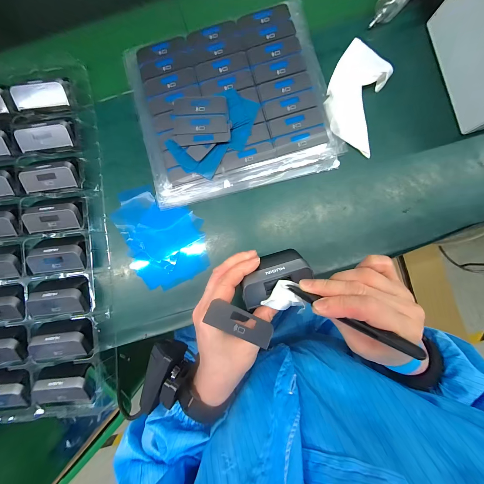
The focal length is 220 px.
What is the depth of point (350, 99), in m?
0.294
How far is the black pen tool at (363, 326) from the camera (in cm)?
17.7
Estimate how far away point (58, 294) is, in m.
0.291
